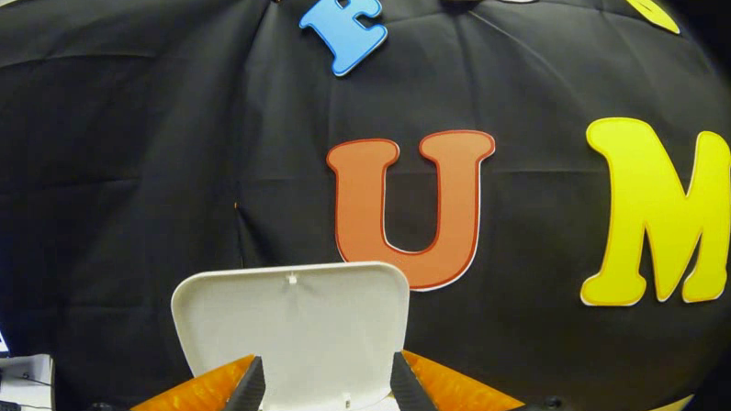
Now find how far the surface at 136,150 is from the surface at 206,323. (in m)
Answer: 0.588 m
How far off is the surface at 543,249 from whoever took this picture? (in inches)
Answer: 14.4 in
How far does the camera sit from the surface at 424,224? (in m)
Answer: 0.470 m
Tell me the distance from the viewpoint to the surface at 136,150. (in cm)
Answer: 51.6 cm
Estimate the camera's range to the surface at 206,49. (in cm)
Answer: 59.3 cm
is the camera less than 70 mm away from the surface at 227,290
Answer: no
